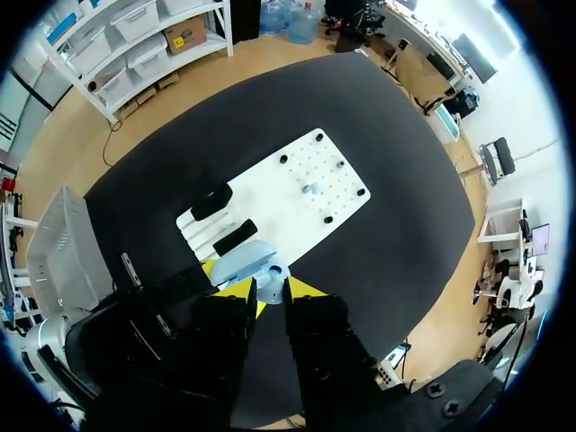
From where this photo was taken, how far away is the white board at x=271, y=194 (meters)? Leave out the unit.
0.293
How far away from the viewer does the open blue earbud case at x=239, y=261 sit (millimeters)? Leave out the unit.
116
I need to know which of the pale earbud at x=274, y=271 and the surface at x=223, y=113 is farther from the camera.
surface at x=223, y=113
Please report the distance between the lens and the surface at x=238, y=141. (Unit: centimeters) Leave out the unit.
30.9
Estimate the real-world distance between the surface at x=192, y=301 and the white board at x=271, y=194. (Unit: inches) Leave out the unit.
8.5
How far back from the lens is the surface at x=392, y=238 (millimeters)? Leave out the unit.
311
